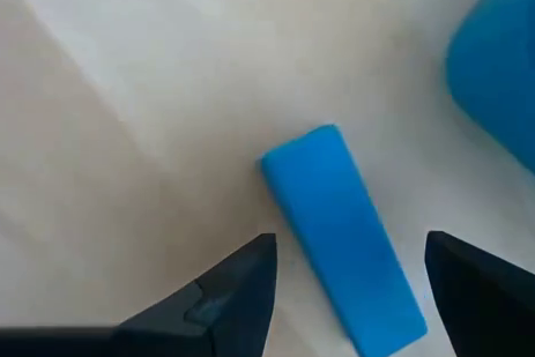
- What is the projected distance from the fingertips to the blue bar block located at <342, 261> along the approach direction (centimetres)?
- 1.0 centimetres
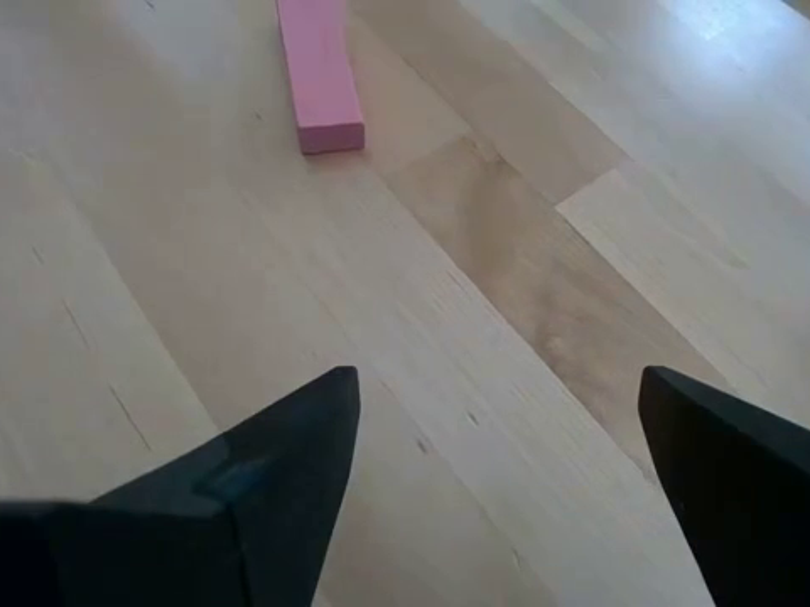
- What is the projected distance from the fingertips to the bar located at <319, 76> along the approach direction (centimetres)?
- 13.2 centimetres
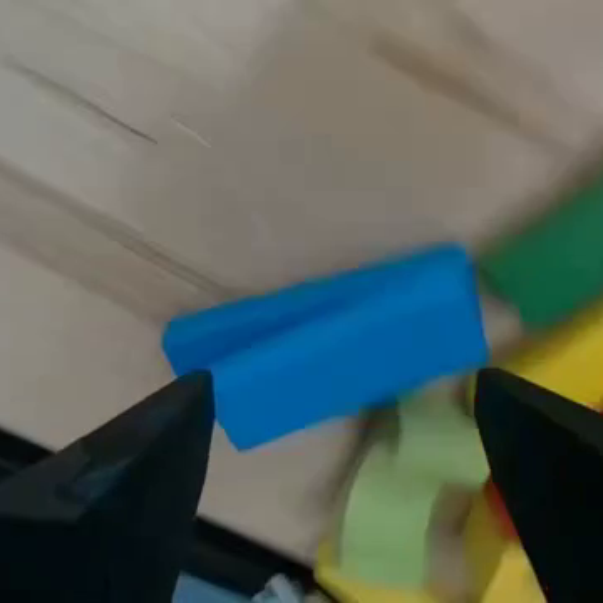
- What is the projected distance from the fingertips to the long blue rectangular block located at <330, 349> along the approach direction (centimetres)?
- 3.1 centimetres
